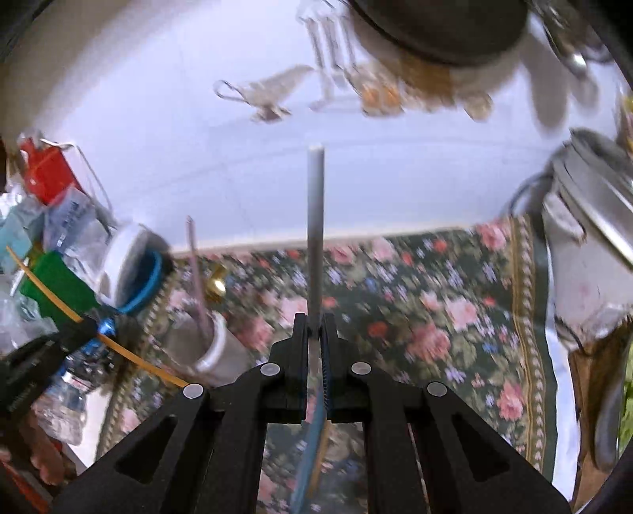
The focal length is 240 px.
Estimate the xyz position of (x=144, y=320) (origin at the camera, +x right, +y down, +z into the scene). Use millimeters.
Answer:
(-352, 126, 425)

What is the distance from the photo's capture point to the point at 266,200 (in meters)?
0.392

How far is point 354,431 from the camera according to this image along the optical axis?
24.2 centimetres

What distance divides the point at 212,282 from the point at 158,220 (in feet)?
0.921

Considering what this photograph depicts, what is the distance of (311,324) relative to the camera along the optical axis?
116 mm

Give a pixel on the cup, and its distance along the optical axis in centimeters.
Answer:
(216,352), 25.7 centimeters

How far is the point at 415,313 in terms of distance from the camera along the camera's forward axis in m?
0.332

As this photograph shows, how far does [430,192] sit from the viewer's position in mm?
336

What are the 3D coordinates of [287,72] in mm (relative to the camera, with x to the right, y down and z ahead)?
(-26, -233, 234)

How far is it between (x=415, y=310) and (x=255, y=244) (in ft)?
1.005

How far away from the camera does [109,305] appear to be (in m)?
0.367

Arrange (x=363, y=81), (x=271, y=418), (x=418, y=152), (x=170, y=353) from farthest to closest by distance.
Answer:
(x=418, y=152), (x=170, y=353), (x=363, y=81), (x=271, y=418)

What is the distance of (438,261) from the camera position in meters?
0.352

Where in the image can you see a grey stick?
(315, 222)

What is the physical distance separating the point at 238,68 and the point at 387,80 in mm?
188

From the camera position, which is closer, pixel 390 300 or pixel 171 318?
pixel 390 300

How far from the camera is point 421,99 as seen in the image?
0.772ft

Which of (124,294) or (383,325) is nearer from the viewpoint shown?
(383,325)

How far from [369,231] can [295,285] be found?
157 millimetres
